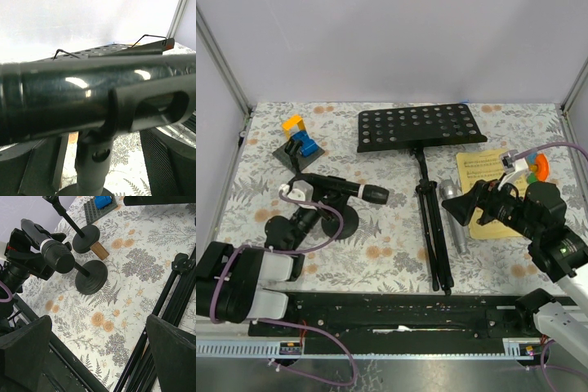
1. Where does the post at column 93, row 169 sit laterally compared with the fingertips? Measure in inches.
0.2 to the left
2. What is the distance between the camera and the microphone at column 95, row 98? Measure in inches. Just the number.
2.6
